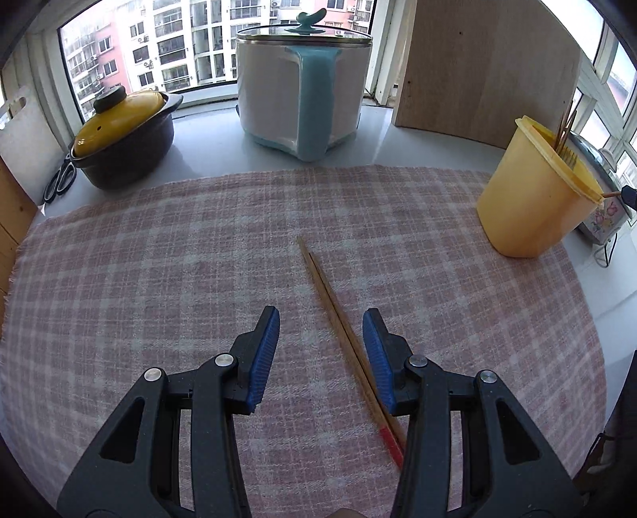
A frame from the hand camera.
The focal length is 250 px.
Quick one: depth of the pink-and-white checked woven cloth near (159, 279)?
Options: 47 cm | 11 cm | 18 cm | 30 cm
18 cm
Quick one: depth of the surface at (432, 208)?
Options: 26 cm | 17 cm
26 cm
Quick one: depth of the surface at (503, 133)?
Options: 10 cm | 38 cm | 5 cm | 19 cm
38 cm
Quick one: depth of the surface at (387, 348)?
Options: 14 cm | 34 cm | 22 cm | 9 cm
9 cm
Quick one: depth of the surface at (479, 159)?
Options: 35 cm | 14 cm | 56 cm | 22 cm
35 cm
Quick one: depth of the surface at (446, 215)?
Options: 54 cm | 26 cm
26 cm
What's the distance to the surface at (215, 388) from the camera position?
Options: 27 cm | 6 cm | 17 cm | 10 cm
6 cm
